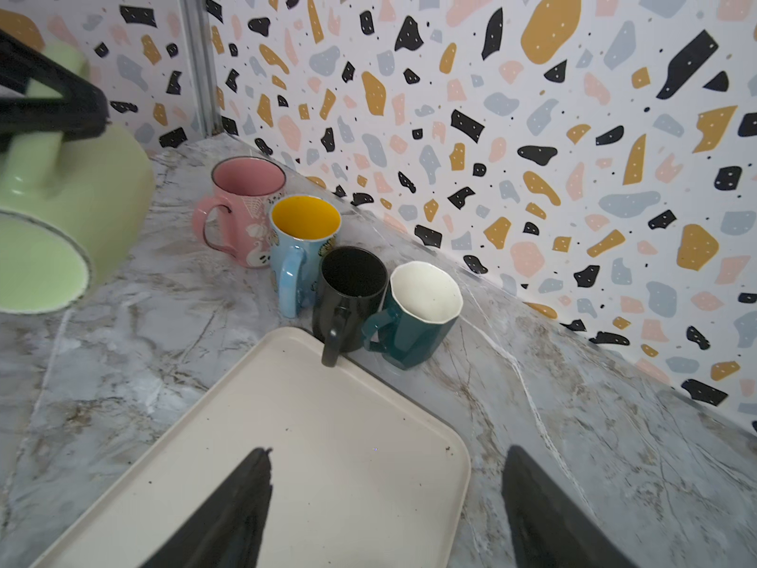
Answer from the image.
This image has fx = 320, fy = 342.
Prompt: In standard image pixel coordinates, would the check x(the black mug at pixel (352, 275)) < x(the green mug at pixel (42, 208)) pass?
Response: no

Prompt: Which of the black mug at pixel (352, 275) or the green mug at pixel (42, 208) could a straight wire from the camera reach using the shorter length?
Response: the green mug

Prompt: If a robot correctly reported which side of the black mug at pixel (352, 275) the green mug at pixel (42, 208) is on, what did it report, right or left?
Response: left

